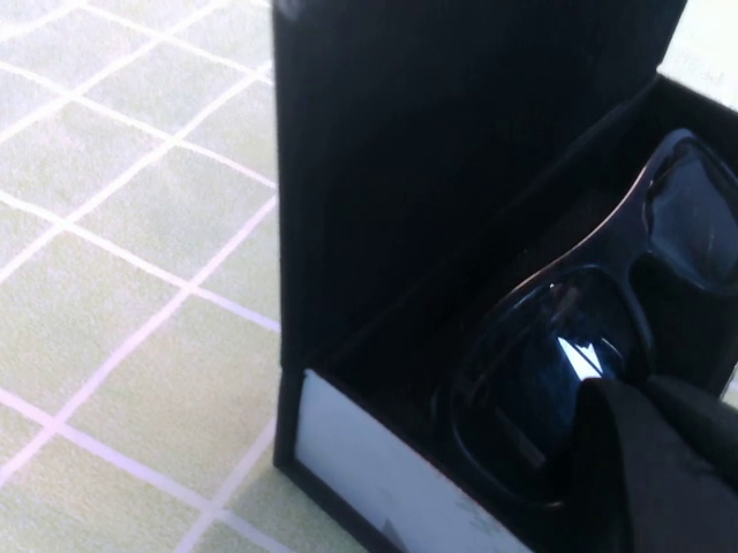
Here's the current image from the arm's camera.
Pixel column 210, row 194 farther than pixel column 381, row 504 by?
approx. 0.077 m
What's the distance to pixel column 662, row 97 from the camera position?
approx. 0.221 m
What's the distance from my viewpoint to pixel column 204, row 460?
approx. 0.151 m
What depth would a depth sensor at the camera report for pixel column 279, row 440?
approx. 0.143 m
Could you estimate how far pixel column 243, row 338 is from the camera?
approx. 0.173 m
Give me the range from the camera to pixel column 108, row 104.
approx. 0.228 m
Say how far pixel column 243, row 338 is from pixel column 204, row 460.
approx. 0.034 m
